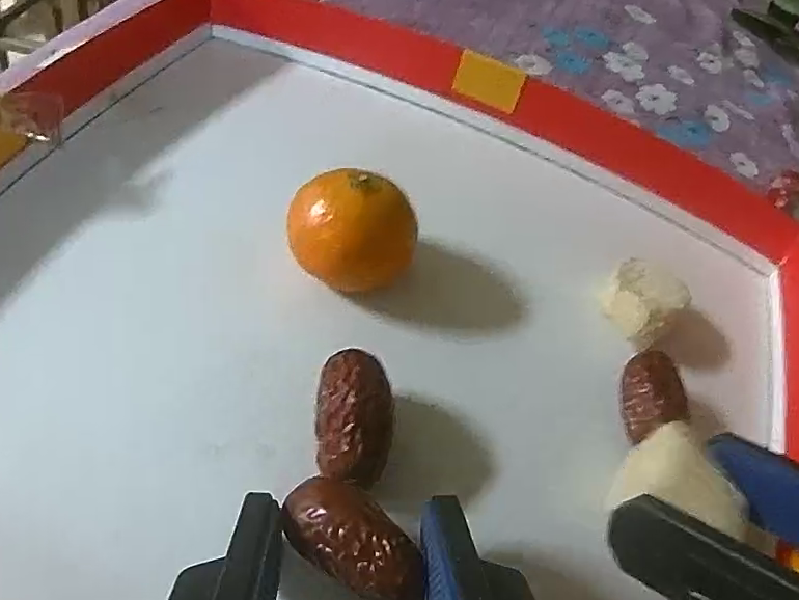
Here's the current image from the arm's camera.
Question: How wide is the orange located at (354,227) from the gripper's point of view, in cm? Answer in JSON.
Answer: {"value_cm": 3.3}

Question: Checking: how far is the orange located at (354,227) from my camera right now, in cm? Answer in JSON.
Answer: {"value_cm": 15.1}

